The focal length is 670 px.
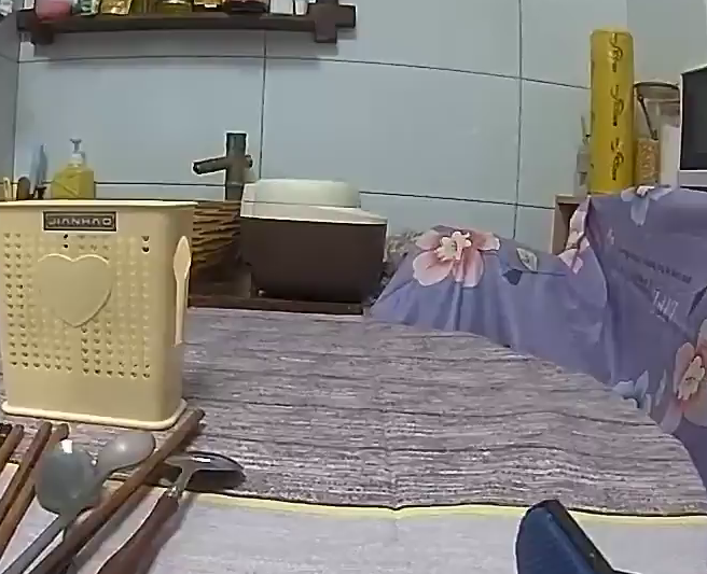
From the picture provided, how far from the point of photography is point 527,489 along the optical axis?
368 mm

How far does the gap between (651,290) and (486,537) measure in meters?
0.85

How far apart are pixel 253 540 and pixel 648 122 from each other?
1.29 meters

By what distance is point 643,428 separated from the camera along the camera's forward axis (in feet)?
1.61

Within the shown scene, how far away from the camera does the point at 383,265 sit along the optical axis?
1.08 meters

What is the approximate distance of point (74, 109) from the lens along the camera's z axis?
139.9 cm

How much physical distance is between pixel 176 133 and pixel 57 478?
1230 millimetres

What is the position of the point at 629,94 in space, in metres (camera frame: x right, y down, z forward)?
(0.592, -0.404, 1.274)

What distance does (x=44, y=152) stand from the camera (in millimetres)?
1397

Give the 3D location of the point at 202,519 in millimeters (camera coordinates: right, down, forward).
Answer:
(-74, 118, 314)

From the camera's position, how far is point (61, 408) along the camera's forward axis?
1.413ft

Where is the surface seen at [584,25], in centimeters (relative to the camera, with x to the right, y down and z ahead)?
(58.1, -63.5, 146.7)

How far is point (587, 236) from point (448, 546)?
108.5cm

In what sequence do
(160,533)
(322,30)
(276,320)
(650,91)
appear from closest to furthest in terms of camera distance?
(160,533)
(276,320)
(650,91)
(322,30)

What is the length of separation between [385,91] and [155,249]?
1.14m

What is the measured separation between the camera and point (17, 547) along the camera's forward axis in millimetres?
260

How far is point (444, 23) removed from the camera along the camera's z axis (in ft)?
4.74

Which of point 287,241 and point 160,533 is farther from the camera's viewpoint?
point 287,241

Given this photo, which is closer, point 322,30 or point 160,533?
point 160,533

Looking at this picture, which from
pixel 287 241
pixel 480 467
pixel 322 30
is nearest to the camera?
pixel 480 467

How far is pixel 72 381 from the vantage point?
16.82 inches

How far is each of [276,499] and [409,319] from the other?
2.234ft

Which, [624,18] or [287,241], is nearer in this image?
[287,241]
